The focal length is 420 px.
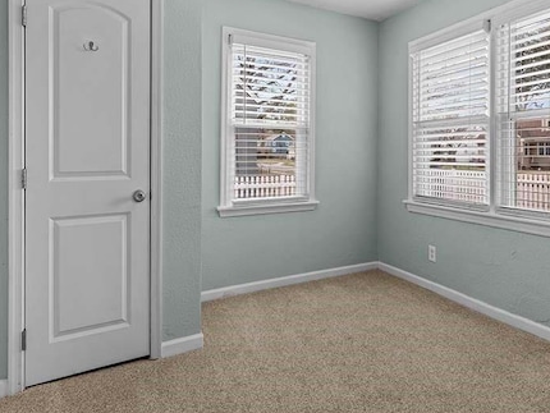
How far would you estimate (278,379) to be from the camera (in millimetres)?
2289

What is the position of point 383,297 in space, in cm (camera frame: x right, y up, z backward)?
(89, -73, -345)

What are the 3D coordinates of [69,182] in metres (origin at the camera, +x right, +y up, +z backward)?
(-1.04, 0.13, -2.27)

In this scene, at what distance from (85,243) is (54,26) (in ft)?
3.66

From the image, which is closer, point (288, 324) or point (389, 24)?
point (288, 324)

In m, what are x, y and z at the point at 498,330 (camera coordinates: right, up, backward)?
(1.49, -0.82, -2.76)

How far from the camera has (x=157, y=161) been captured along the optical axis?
244cm

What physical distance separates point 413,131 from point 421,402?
2353 millimetres

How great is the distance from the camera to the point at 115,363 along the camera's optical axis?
8.14 feet

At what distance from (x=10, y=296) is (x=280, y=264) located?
6.78 ft

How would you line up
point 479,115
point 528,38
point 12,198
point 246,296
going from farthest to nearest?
point 246,296
point 479,115
point 528,38
point 12,198

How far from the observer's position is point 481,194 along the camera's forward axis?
10.0 feet

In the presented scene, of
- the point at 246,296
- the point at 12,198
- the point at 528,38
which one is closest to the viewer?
the point at 12,198

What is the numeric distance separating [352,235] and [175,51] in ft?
8.01

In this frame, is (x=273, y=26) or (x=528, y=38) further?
(x=273, y=26)

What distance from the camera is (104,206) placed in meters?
2.36

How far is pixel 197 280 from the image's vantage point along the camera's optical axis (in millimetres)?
2658

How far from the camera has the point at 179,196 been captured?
100 inches

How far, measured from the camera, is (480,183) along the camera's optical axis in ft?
10.0

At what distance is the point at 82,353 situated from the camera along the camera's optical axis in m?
2.39

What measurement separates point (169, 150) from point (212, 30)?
134 cm

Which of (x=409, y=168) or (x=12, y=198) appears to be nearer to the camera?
(x=12, y=198)

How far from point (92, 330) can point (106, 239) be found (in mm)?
480
